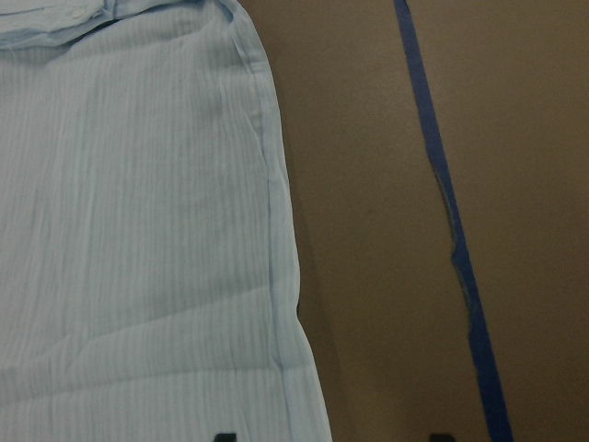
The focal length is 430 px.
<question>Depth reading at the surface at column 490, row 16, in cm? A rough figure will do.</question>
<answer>Roughly 28 centimeters.</answer>
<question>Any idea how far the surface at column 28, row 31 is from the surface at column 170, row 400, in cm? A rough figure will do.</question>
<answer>Roughly 33 centimeters.</answer>
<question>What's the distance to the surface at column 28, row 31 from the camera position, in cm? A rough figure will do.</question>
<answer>Roughly 36 centimeters.</answer>
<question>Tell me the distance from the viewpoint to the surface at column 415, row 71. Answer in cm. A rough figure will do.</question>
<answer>Roughly 28 centimeters.</answer>
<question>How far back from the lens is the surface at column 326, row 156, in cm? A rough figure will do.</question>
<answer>Roughly 26 centimeters.</answer>
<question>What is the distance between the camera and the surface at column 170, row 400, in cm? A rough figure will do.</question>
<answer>Roughly 22 centimeters.</answer>
